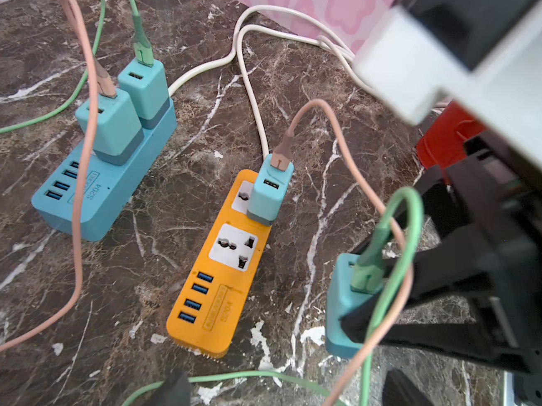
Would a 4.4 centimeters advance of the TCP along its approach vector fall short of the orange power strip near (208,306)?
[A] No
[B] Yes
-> B
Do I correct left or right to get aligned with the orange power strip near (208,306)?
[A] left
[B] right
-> A
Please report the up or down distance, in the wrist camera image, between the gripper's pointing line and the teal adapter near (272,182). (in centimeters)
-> Up 1.5 centimeters
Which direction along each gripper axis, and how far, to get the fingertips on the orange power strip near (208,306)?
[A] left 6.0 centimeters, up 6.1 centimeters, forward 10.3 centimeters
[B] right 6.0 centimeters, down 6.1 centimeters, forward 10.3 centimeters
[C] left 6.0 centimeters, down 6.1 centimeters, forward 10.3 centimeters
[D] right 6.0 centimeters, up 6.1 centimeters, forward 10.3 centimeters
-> C
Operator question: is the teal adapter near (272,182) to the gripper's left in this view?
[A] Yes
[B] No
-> A
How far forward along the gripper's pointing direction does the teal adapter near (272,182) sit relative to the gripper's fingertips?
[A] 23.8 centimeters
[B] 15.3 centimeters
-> B
